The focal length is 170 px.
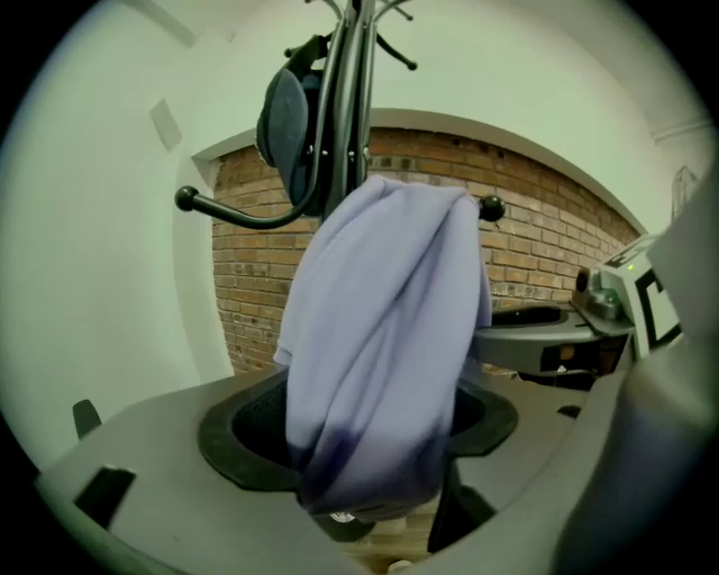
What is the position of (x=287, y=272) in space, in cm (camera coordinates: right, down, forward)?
(-28.2, -5.1, 61.1)

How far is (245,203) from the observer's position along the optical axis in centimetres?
58.2

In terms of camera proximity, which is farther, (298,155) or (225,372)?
(225,372)

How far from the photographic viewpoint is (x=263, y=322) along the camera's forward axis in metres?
0.671

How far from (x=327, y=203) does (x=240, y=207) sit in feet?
2.291

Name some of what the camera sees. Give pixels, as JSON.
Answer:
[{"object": "garment", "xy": [383, 336]}, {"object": "rack", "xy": [343, 101]}]

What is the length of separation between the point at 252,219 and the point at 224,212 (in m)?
0.024

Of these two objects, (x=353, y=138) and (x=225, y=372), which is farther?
(x=225, y=372)

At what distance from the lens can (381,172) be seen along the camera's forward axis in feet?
1.656

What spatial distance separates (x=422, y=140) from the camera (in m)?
0.461

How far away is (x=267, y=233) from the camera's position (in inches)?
23.30

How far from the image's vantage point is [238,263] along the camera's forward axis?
2.077 feet

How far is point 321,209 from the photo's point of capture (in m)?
0.149

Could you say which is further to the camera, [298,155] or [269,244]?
[269,244]

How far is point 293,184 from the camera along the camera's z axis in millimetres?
124

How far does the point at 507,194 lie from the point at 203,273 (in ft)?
4.247

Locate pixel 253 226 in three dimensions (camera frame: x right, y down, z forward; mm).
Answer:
(-90, -49, 123)

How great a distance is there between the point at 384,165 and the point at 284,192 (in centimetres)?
37.4
